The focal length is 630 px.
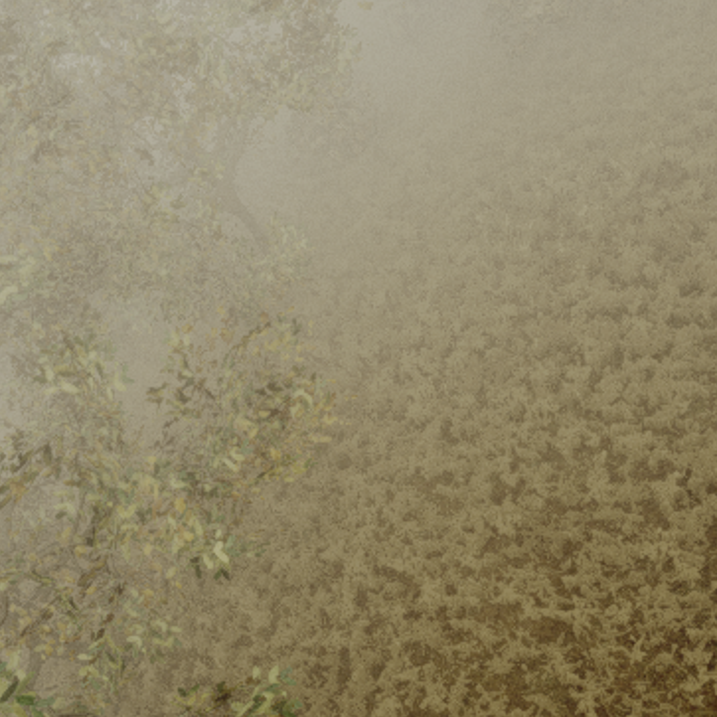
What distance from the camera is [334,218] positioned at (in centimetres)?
2126

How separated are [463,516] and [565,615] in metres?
2.50

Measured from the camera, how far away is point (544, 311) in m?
15.5

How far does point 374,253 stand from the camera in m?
19.2

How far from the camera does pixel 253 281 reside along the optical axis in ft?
46.7

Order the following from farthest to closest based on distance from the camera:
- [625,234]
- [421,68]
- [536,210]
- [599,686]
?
[421,68]
[536,210]
[625,234]
[599,686]

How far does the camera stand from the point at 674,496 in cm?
1153

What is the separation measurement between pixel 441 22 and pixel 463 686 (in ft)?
79.8

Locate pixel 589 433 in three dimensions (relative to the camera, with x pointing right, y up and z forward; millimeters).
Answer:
(4201, -1483, 12661)

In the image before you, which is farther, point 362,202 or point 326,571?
point 362,202

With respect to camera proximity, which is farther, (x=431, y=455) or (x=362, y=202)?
(x=362, y=202)

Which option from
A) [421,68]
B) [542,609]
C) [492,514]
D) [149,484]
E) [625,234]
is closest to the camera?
[149,484]

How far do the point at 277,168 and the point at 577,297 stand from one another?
46.4 feet

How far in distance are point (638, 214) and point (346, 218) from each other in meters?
8.35

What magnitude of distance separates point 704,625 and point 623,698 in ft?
5.44

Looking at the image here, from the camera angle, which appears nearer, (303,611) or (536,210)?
(303,611)

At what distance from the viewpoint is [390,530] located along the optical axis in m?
13.0

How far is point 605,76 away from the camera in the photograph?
20.7 meters

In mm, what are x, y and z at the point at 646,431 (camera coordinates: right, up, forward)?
(4901, -1357, 11975)

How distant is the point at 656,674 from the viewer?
32.3 feet

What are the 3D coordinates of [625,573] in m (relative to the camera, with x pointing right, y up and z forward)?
(4.28, -3.60, 10.98)

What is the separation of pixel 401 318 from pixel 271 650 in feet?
28.7

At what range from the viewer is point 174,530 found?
27.2ft
